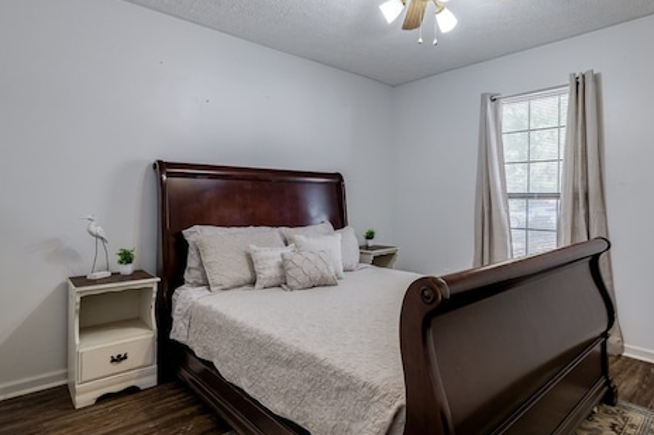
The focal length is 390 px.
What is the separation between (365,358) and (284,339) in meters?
0.43

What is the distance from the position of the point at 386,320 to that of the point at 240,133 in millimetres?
2209

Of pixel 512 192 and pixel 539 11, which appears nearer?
pixel 539 11

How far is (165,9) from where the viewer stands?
299cm

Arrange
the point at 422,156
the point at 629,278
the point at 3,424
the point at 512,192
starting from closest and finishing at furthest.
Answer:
the point at 3,424 → the point at 629,278 → the point at 512,192 → the point at 422,156

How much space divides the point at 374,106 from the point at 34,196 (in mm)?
3184

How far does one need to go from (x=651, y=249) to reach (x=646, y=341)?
70 cm

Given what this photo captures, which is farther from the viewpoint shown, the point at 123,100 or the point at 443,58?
the point at 443,58

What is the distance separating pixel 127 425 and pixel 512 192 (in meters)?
3.37

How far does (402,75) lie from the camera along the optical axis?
4208 millimetres

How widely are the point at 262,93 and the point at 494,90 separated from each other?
219 centimetres

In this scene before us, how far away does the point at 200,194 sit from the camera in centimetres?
310

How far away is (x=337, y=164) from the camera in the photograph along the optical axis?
4157 mm

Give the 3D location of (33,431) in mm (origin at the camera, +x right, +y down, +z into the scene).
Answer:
(-1480, 1091, 2249)

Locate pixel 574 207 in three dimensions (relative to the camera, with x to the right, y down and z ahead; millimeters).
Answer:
(2031, -80, 2986)

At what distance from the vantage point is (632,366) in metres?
2.64

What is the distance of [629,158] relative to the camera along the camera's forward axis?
2.77m

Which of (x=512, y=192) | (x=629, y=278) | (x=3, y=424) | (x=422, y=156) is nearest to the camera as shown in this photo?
(x=3, y=424)

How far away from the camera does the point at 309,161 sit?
393cm

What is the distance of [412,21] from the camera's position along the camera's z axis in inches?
92.9

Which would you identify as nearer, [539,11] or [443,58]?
[539,11]

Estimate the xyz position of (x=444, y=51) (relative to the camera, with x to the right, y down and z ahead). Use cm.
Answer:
(110, -154, 346)

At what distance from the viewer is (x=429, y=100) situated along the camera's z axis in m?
4.22
